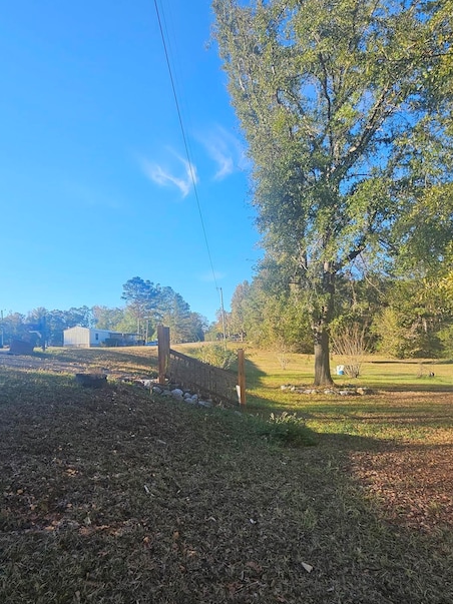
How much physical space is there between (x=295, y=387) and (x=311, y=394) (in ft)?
3.90

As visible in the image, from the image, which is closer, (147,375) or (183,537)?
(183,537)

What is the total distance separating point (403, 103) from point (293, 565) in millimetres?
12196

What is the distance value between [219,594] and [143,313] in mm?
68001

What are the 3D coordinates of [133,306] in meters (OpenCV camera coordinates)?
(-17.52, 1.09, 68.64)

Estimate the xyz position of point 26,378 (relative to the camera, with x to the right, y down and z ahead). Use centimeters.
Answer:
(-362, 140, 641)

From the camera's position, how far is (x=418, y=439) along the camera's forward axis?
6.34 m

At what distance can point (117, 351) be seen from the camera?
2036cm

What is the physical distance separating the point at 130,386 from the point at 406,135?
30.5 feet

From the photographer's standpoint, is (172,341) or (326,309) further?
(172,341)

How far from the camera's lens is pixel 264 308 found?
640 inches

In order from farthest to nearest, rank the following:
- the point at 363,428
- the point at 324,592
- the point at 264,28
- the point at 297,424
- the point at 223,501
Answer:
the point at 264,28
the point at 363,428
the point at 297,424
the point at 223,501
the point at 324,592

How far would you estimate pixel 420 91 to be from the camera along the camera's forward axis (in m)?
10.1

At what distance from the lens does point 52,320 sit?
72.0 meters

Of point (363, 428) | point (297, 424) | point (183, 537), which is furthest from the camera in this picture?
point (363, 428)

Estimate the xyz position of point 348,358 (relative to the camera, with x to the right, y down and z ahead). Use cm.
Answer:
(652, 314, 2010)

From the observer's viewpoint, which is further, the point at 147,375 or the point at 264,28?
the point at 264,28

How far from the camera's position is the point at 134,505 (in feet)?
8.99

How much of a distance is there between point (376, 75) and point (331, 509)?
9099 mm

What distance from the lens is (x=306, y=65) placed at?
11672mm

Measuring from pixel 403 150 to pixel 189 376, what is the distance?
27.9ft

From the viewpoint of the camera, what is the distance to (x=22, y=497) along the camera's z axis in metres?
2.45

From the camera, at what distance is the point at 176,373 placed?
796cm
